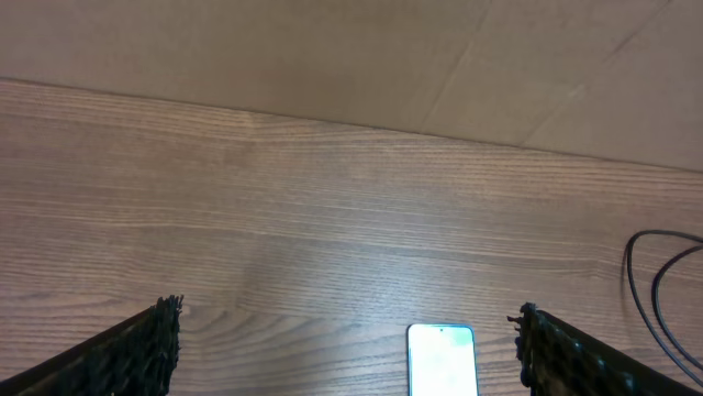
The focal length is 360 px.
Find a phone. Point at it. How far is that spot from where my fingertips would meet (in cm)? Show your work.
Where the fingertips would meet: pixel (349, 325), depth ≈ 9.5 cm
Phone: pixel (443, 375), depth ≈ 38.5 cm
Forward = object depth - fingertip depth = 38.5 - 9.5 = 29.0 cm
Right of the fingertips ≈ 9.9 cm
Down from the fingertips ≈ 15.8 cm
Distance = √(forward² + right² + down²) = √(29.0² + 9.9² + 15.8²) = 34.5 cm
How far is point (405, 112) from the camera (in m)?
0.461
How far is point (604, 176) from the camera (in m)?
0.507
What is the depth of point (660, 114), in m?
0.425
